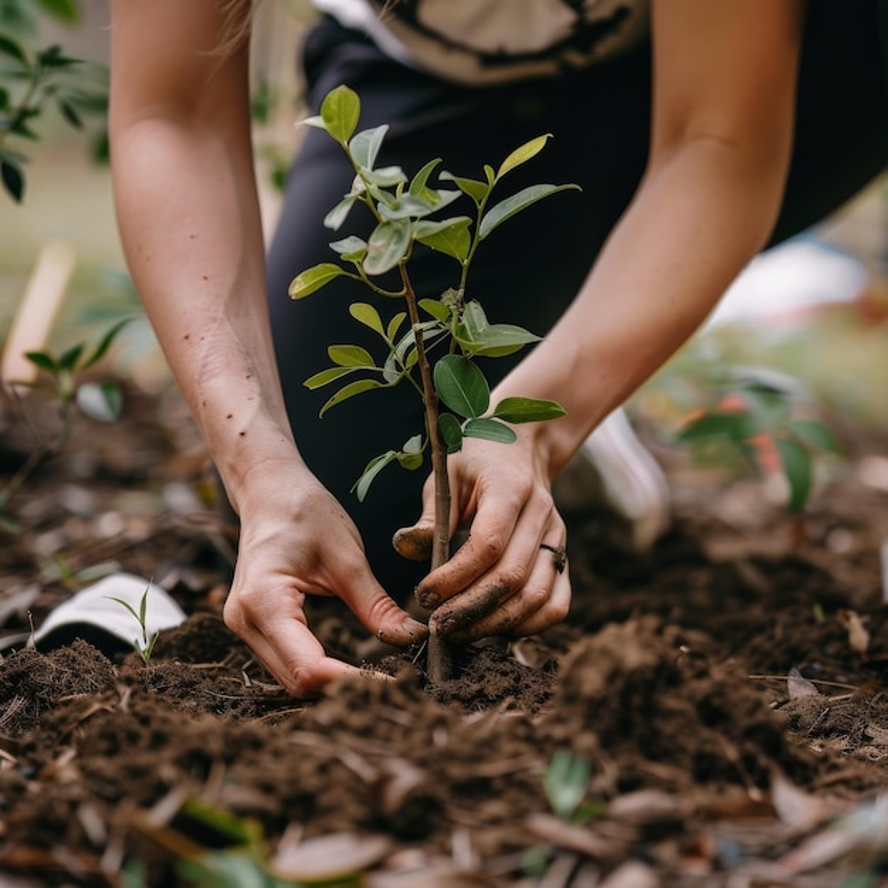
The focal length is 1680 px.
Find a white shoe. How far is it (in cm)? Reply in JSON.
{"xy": [619, 480], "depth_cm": 143.2}
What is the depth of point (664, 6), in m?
1.089
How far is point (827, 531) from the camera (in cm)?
153.7
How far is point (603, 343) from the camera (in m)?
1.025
